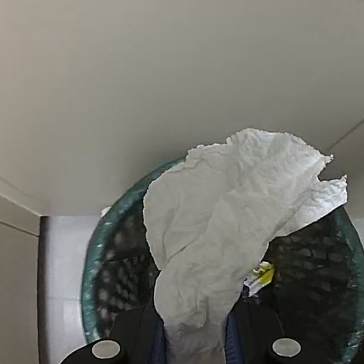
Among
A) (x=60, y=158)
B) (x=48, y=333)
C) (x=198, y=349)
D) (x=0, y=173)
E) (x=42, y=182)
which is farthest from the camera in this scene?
(x=48, y=333)

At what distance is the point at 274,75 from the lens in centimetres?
22.0

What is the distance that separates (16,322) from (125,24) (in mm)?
607

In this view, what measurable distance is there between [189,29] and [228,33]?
22 mm

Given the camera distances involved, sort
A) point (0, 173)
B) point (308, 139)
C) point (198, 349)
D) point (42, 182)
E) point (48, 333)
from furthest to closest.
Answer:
point (48, 333) → point (42, 182) → point (0, 173) → point (308, 139) → point (198, 349)

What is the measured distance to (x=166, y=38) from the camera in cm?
18.7

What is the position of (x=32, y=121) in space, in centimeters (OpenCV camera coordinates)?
(-12.7, -5.2, 28.3)

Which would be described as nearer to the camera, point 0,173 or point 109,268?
point 109,268

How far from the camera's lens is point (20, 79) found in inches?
8.59

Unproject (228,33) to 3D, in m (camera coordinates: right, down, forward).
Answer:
(0.025, -0.081, 0.181)

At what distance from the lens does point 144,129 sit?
1.001 feet

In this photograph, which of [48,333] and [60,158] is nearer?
[60,158]

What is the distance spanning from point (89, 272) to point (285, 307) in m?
0.26

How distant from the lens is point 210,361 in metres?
0.10

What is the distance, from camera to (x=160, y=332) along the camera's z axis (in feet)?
0.29

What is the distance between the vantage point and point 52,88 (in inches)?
9.26

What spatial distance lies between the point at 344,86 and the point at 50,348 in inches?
29.88

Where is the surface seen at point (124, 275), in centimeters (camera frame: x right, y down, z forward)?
(-6.7, 10.6, 39.8)

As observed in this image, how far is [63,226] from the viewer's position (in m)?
0.76

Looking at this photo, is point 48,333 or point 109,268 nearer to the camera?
point 109,268

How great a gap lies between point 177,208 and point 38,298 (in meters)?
0.72

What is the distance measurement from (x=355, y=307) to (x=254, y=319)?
277mm

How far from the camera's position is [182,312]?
0.308ft
